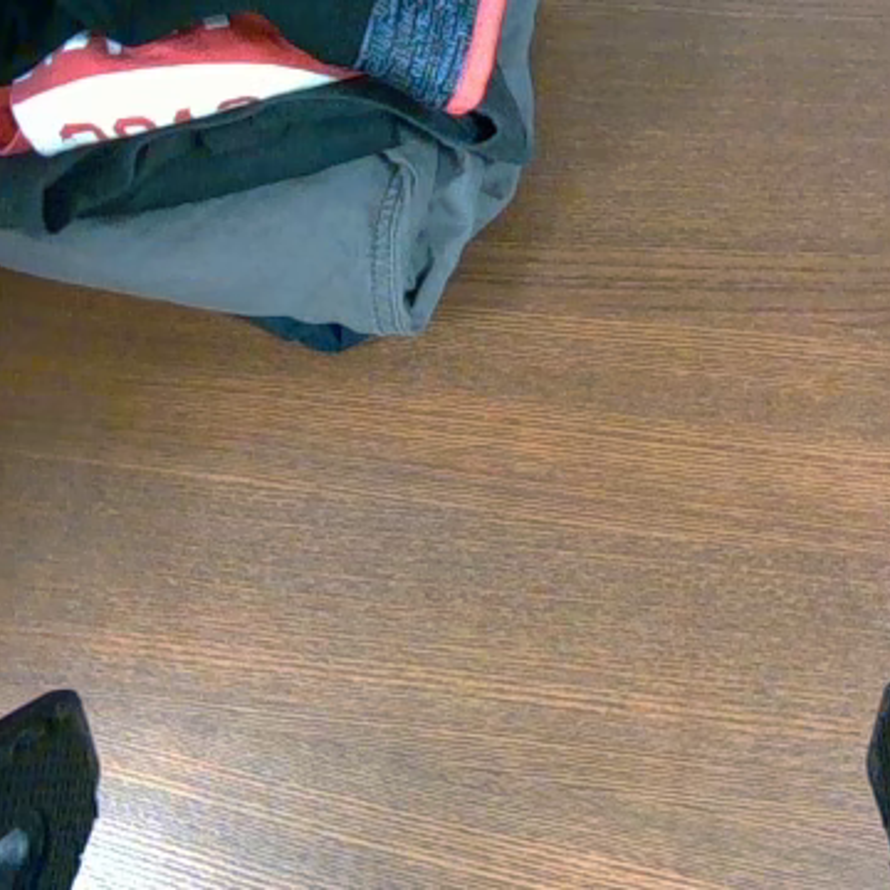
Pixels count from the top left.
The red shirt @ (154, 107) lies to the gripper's left.
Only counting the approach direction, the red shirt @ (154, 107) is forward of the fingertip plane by 252 mm.
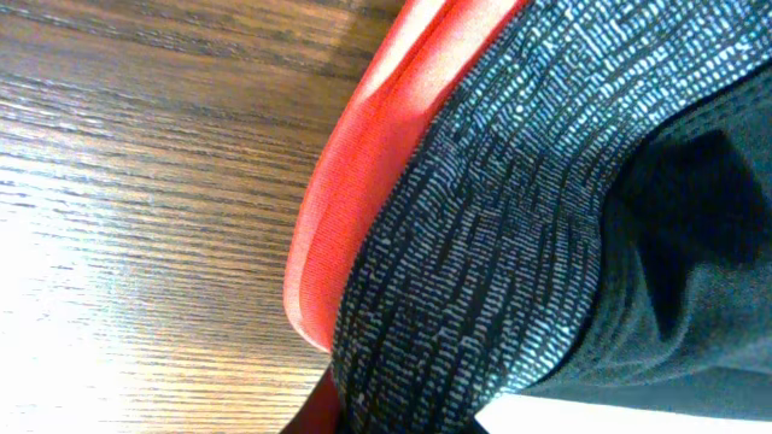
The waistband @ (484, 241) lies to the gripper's right.
